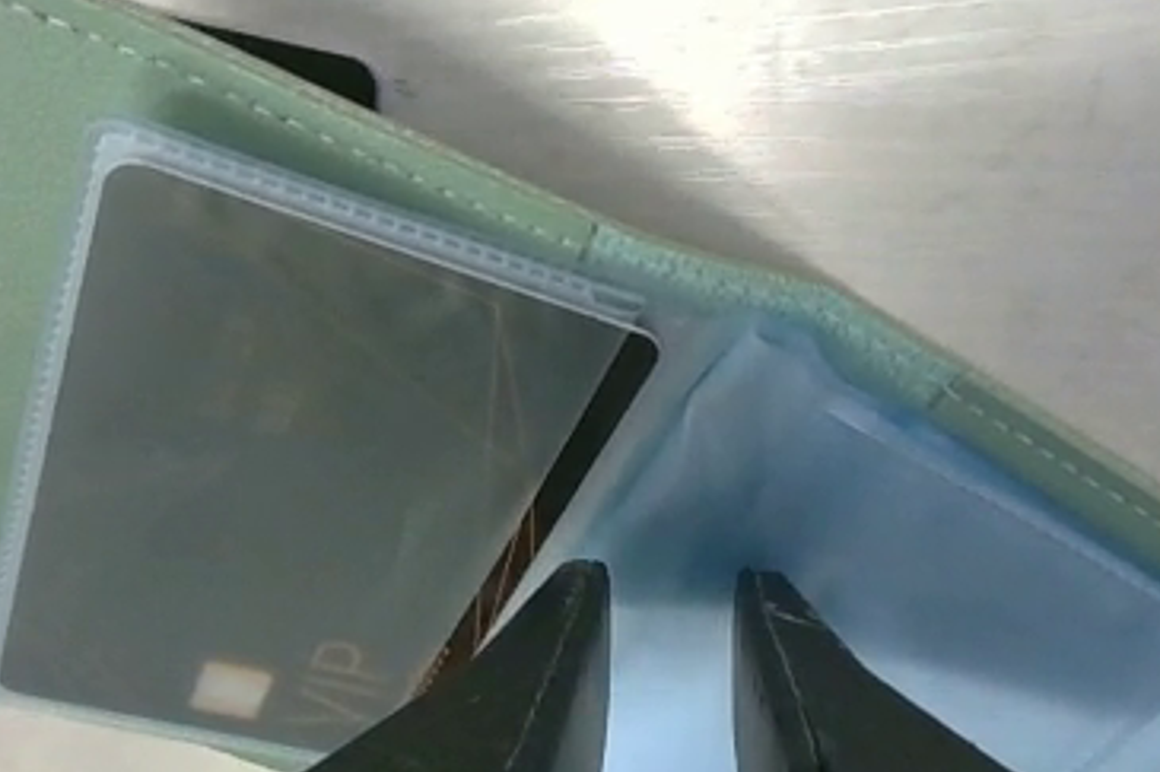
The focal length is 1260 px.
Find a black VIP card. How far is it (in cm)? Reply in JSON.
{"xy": [322, 443], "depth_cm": 13.2}
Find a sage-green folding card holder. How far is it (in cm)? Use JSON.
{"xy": [1040, 595], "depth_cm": 13.7}
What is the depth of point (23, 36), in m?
0.107
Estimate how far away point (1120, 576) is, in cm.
13.4
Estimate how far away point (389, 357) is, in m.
0.125
